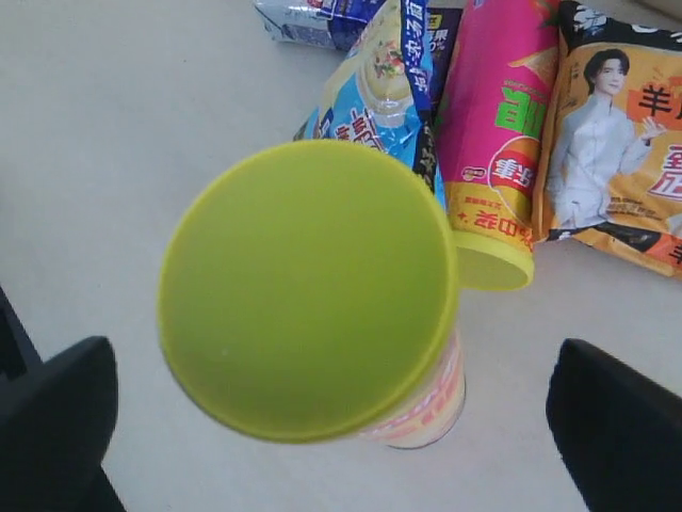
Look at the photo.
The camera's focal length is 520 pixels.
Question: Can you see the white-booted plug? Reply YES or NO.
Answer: NO

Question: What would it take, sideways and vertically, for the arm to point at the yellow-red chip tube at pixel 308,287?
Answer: left by 6 millimetres and up by 21 millimetres

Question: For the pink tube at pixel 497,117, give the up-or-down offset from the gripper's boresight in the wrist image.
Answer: up by 30 millimetres

